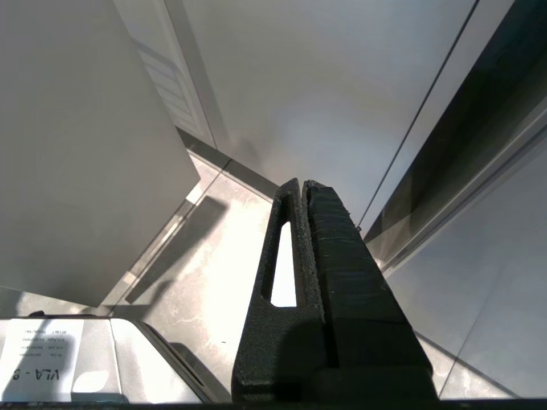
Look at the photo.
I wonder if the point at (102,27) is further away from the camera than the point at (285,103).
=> no
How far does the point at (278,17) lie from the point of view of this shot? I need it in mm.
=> Seen from the camera, the point at (278,17) lies at a depth of 351 millimetres.
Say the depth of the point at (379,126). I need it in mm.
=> Along the camera's viewing axis, the point at (379,126) is 392 millimetres out.
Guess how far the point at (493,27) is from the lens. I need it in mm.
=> The z-distance from the camera to the point at (493,27) is 232 millimetres.
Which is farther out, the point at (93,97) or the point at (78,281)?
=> From the camera's viewpoint, the farther of the point at (93,97) and the point at (78,281) is the point at (78,281).
